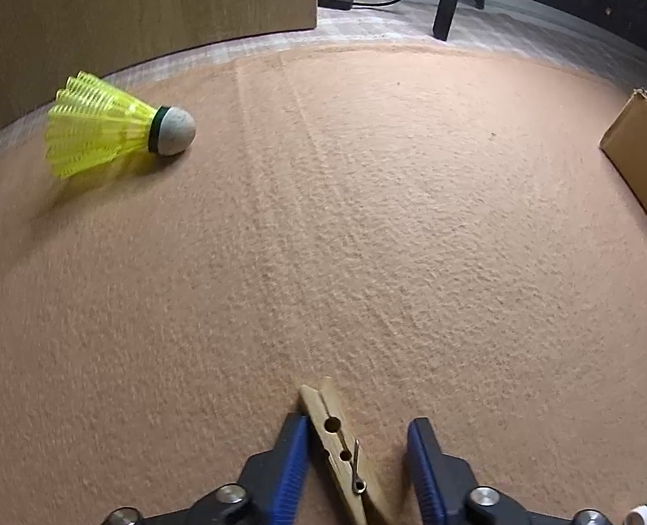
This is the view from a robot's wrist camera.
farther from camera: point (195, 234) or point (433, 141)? I think point (433, 141).
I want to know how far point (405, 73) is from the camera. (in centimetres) 24.0 centimeters or so.
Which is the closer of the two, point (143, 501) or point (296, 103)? Point (143, 501) is closest.
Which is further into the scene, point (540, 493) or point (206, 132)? Point (206, 132).
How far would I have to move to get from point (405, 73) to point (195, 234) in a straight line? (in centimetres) My estimate is 18.8 centimeters.
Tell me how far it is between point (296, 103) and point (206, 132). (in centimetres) About 5.7 centimeters.
